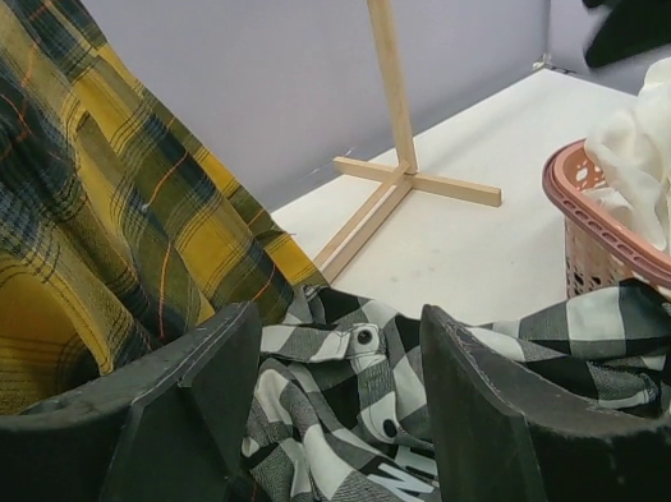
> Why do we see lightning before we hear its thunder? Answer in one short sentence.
Light travels much faster through air than sound does.
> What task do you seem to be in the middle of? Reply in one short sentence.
I seem to be handling clothes or laundry on a white table.
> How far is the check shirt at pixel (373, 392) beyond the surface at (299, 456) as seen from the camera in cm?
5.7 cm
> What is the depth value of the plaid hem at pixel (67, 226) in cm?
19.6 cm
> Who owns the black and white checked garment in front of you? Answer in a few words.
Can't tell from the photo.
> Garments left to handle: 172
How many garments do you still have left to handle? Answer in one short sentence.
I have 172 garments left to handle.
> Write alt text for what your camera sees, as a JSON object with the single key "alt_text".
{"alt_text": "Two dark gripper fingers near a black and white checked garment, with yellow plaid fabric, a wooden stand and a pink basket on a white table."}
